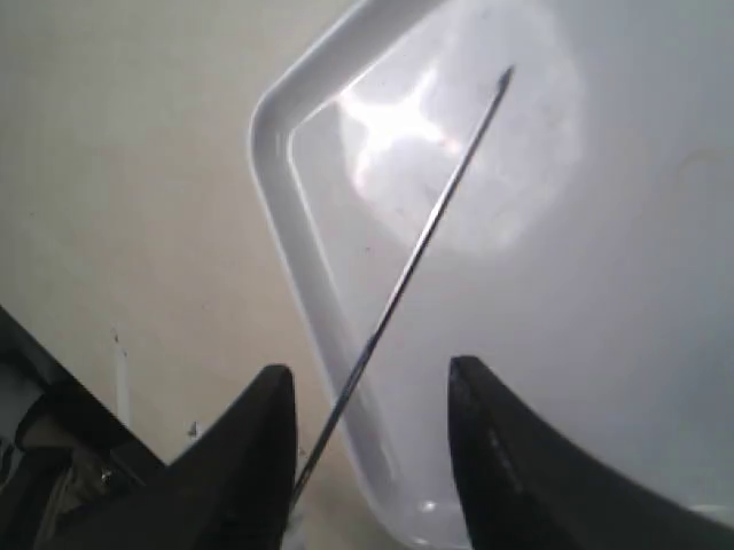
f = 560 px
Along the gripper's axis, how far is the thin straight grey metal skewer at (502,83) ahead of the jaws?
7.8 centimetres.
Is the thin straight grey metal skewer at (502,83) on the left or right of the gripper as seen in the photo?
Right.
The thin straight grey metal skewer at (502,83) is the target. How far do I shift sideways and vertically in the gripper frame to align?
Right: 4.1 centimetres, then up: 6.2 centimetres.
